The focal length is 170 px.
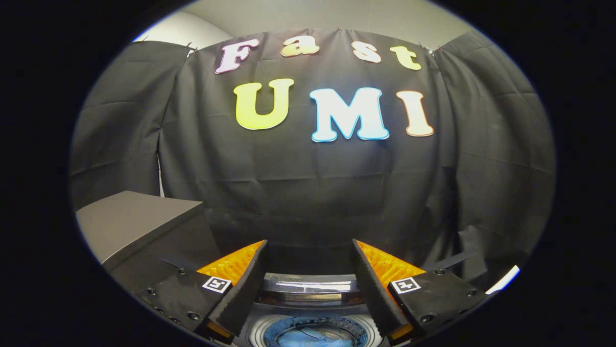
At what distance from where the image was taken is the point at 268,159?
785mm

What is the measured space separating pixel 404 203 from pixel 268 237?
28.98 inches

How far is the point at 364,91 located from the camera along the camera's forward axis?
0.700 meters

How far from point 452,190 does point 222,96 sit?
4.526ft

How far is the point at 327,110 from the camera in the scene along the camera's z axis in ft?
2.390

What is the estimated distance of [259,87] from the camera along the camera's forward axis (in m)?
0.765

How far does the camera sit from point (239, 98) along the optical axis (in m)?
0.772

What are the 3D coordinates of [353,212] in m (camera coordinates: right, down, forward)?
(0.216, 0.213, 0.751)

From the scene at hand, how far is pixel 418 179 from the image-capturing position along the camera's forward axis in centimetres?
70.4

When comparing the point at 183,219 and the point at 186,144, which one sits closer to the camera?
the point at 183,219

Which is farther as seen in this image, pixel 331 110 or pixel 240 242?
pixel 240 242

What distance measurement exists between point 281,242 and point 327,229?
10.24 inches

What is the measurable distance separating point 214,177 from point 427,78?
139.9 centimetres

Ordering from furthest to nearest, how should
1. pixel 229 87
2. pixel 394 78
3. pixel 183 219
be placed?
pixel 229 87 > pixel 394 78 > pixel 183 219

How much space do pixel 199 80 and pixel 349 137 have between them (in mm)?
980

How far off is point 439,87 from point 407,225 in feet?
3.156

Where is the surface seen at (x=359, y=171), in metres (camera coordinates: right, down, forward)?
(0.232, -0.009, 0.731)

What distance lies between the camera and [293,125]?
2.494ft

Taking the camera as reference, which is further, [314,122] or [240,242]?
[240,242]

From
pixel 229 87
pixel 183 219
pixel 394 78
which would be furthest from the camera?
pixel 229 87

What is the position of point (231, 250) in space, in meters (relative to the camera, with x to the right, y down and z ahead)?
(-0.469, 0.522, 0.830)

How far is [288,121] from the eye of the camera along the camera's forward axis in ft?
2.504

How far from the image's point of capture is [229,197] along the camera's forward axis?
0.811 meters
